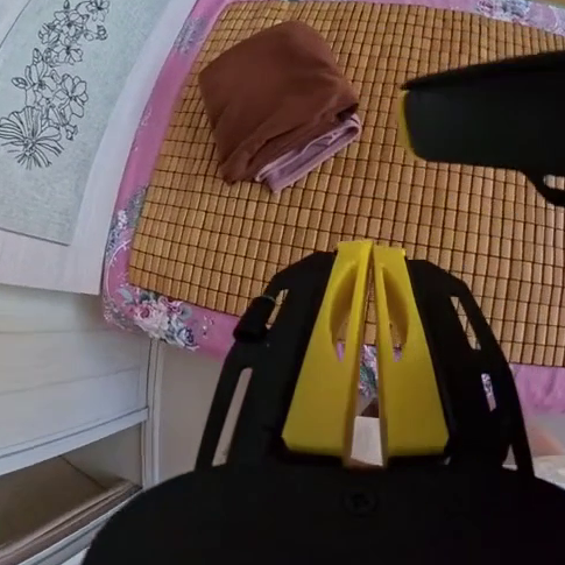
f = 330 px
[INFO] the point at [188, 433] depth: 146.6 cm
[INFO] the point at [181, 449] camera range: 148.1 cm
[INFO] the point at [461, 11] camera range: 64.1 cm
[INFO] depth at the point at [96, 111]: 76.7 cm
[INFO] estimated depth of the point at [486, 287]: 60.7 cm
[INFO] the point at [150, 51] range from camera: 84.3 cm
[INFO] sensor-to-point at [525, 218] distance: 58.1 cm
